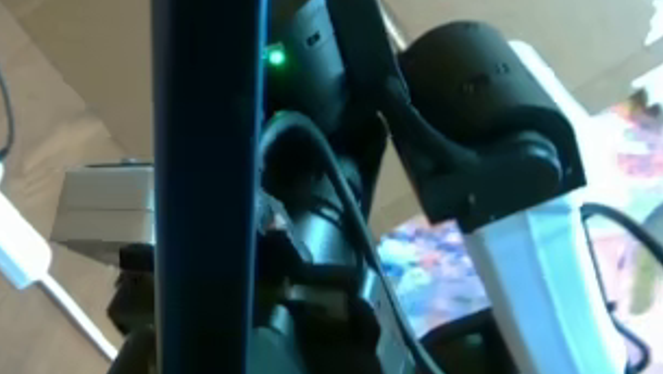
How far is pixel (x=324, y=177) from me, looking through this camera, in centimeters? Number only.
28.7

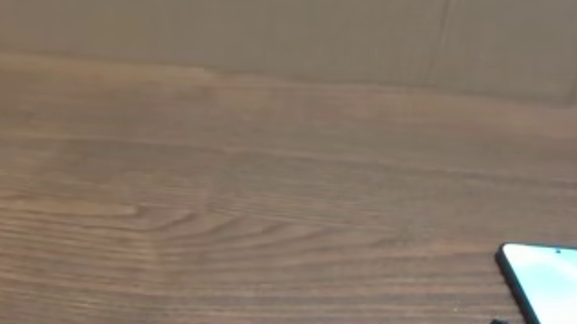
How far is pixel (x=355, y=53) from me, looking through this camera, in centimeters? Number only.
61.2

